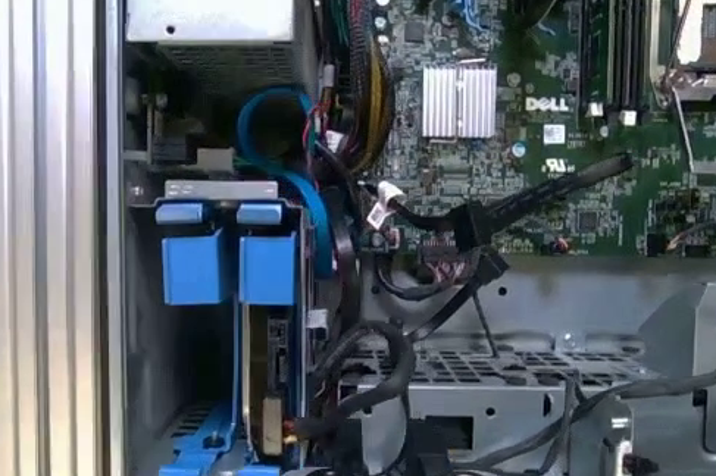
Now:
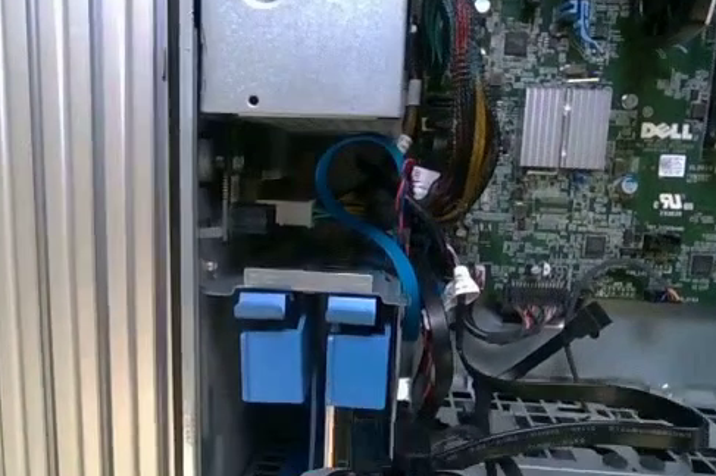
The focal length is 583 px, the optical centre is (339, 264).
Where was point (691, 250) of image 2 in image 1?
[578, 208]
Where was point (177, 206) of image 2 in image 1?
[103, 120]
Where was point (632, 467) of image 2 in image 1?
[530, 384]
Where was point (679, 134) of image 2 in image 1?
[557, 106]
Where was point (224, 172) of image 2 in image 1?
[148, 106]
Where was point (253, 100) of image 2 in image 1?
[170, 30]
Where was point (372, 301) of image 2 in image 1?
[278, 206]
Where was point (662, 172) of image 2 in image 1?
[546, 140]
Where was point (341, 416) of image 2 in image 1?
[256, 318]
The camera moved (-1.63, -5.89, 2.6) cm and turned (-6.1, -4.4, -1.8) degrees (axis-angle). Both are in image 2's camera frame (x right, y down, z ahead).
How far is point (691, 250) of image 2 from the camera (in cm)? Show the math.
Same point in image 1: (578, 208)
Lens distortion: small
Corrected for the turn = (578, 208) rotated by (6.1, 4.4, 1.8) degrees = (639, 150)
Shift in y = 150 − 250 = -100 px
Pixels from centre = 150 − 264 = -114 px
Depth = (focal length × move down − pixels from centre × move ahead) / shift = (583 × (-5.89) − (-114) × 2.6) / (-100) = (-3433.87 − (-296.4)) / (-100) = -3137.47 / (-100) = 31.4 cm
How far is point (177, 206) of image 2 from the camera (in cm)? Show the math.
Same point in image 1: (103, 120)
Lens distortion: small
Corrected for the turn = (103, 120) rotated by (6.1, 4.4, 1.8) degrees = (152, 50)
Shift in y = 50 − 206 = -156 px
Pixels from centre = 50 − 264 = -214 px
Depth = (focal length × move down − pixels from centre × move ahead) / shift = (583 × (-5.89) − (-214) × 2.6) / (-156) = (-3433.87 − (-556.4)) / (-156) = -2877.47 / (-156) = 18.4 cm
